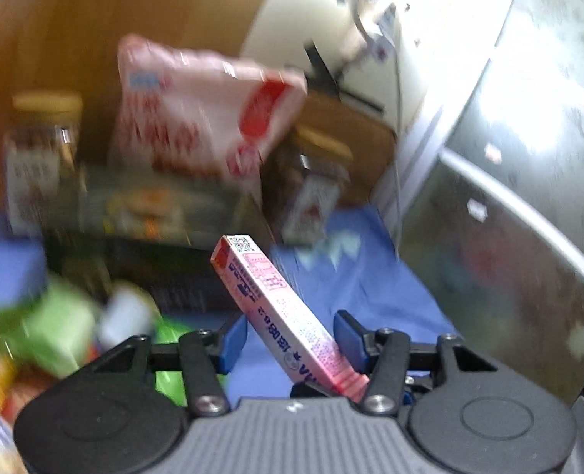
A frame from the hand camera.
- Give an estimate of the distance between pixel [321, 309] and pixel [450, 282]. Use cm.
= 33.4
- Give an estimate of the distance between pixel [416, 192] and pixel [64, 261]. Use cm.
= 60.2
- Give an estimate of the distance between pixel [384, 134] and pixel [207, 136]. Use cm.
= 36.5
